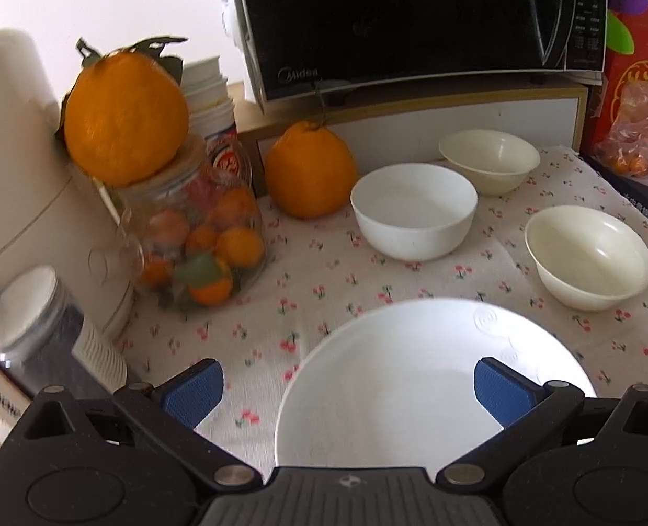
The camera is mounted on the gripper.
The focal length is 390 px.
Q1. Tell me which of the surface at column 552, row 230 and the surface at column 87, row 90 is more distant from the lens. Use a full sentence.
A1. Looking at the surface at column 552, row 230 and the surface at column 87, row 90, the one further back is the surface at column 552, row 230.

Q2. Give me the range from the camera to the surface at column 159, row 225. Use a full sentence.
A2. From where the picture was taken, the surface at column 159, row 225 is about 28.7 cm away.

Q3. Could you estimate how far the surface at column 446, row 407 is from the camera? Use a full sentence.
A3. Along the camera's viewing axis, the surface at column 446, row 407 is 21.1 cm out.

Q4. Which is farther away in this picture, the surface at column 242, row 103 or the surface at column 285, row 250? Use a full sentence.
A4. Measured from the camera, the farther of the surface at column 242, row 103 and the surface at column 285, row 250 is the surface at column 242, row 103.

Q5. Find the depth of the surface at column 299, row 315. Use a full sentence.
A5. The scene depth at the surface at column 299, row 315 is 30.4 cm.

